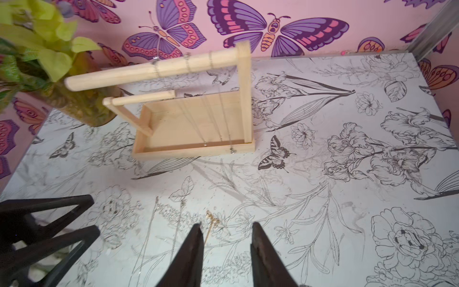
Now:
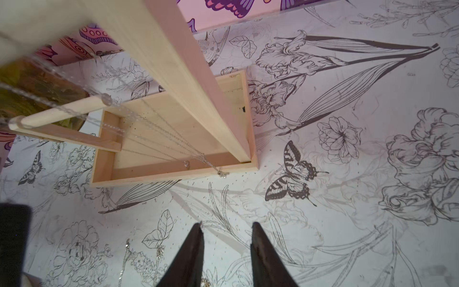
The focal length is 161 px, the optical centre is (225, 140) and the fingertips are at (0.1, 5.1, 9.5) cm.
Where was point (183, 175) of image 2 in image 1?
[206, 149]
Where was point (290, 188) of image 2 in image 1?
[273, 162]
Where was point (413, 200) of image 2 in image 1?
[339, 169]
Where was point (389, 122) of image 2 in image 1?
[329, 128]
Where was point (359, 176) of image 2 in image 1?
[312, 156]
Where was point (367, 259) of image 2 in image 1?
[314, 200]
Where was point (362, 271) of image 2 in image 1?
[312, 207]
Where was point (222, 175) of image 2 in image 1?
[232, 151]
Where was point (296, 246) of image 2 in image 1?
[276, 196]
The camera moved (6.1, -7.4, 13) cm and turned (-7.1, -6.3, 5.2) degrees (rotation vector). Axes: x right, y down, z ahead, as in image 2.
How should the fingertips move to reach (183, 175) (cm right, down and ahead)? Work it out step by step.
Same point in image 1: (206, 149)
Lens distortion: small
Corrected for the turn = (206, 149) rotated by (7.1, 6.3, -5.2) degrees = (224, 130)
Shift in y = 130 − 175 = -45 px
Pixels from centre = 130 − 140 = -10 px
Depth = (focal length × move down − pixels from centre × move ahead) ÷ shift = (161 × (-7.4) − (-10) × 13) ÷ (-45) = (-1191.4 − (-130)) ÷ (-45) = -1061.4 ÷ (-45) = 23.6 cm
Right of the camera ≈ -6.2 cm
Down from the camera ≈ 4.7 cm
From the fingertips = (right, down, depth) − fingertips = (-6.2, 4.7, 23.6) − (0.1, 5.1, 9.5) = (-6.3, -0.4, 14.1) cm
Would the fingertips close on that exact spot? no
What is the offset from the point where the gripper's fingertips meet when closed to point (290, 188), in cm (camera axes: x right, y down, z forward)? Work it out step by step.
Same point in image 1: (273, 162)
Lens distortion: small
Corrected for the turn = (273, 162) rotated by (7.1, 6.3, -5.2) degrees = (294, 137)
Shift in y = 137 − 188 = -51 px
Pixels from centre = 137 − 140 = -3 px
Depth = (focal length × move down − pixels from centre × move ahead) ÷ shift = (161 × (-7.4) − (-3) × 13) ÷ (-51) = (-1191.4 − (-39)) ÷ (-51) = -1152.4 ÷ (-51) = 22.6 cm
Right of the camera ≈ 9.1 cm
Down from the camera ≈ 6.2 cm
From the fingertips = (right, down, depth) − fingertips = (9.1, 6.2, 22.6) − (0.1, 5.1, 9.5) = (9.0, 1.1, 13.1) cm
Would the fingertips close on that exact spot? no
